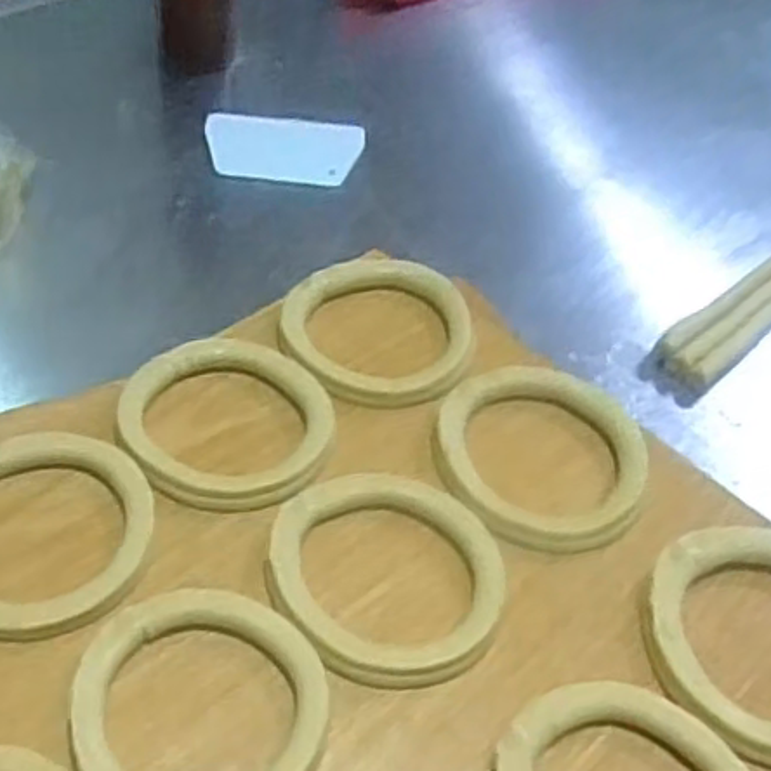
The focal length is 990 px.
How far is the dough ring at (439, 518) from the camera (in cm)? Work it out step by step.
Endpoints: (267, 580), (507, 580)
Real size ≈ 14.7 cm
Apparent size = 507 - 267 = 240 px
Distance = focal length * real size / apparent size = 990 * 14.7 / 240 = 60.6 cm
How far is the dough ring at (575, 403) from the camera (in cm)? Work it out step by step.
Endpoints: (435, 457), (648, 457)
Real size ≈ 14.4 cm
Apparent size = 648 - 435 = 213 px
Distance = focal length * real size / apparent size = 990 * 14.4 / 213 = 66.9 cm
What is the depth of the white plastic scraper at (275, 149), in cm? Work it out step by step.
Endpoints: (203, 131), (364, 148)
Real size ≈ 15.4 cm
Apparent size = sqrt((364 - 203)^2 + (148 - 131)^2) = 162 px
Distance = focal length * real size / apparent size = 990 * 15.4 / 162 = 94.1 cm
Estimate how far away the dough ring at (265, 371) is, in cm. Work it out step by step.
Endpoints: (115, 421), (336, 421)
Real size ≈ 15.2 cm
Apparent size = 336 - 115 = 221 px
Distance = focal length * real size / apparent size = 990 * 15.2 / 221 = 68.1 cm
